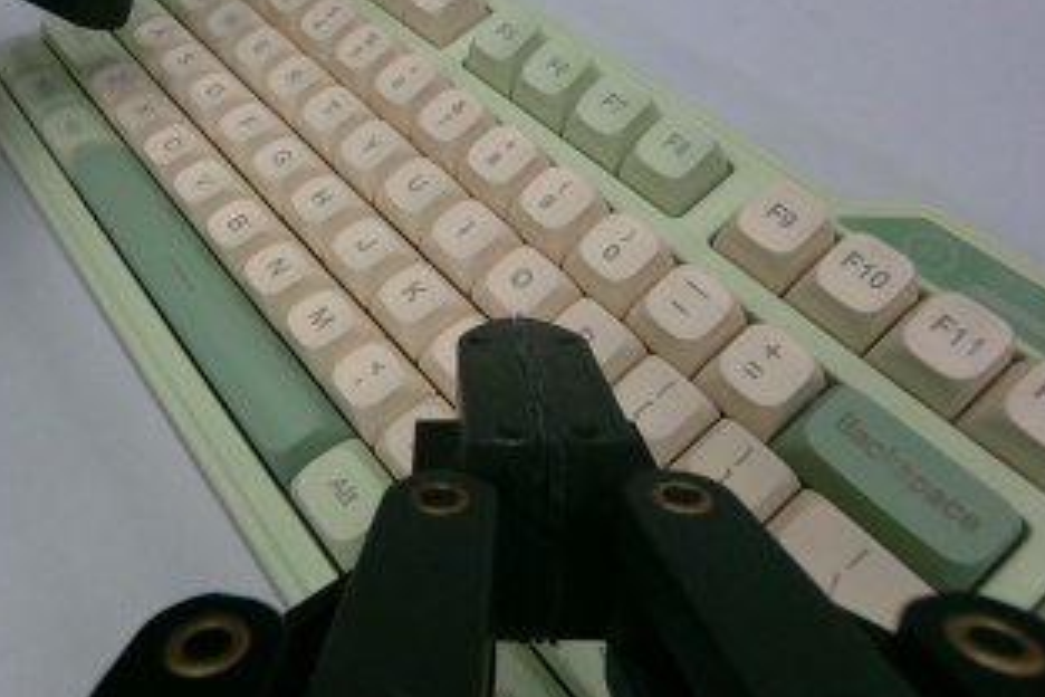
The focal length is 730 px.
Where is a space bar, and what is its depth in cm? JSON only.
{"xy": [276, 403], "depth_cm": 15.3}
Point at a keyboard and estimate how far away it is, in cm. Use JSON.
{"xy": [346, 165], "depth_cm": 18.4}
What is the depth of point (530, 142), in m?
0.170
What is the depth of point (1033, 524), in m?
0.121
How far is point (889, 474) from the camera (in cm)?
12.2
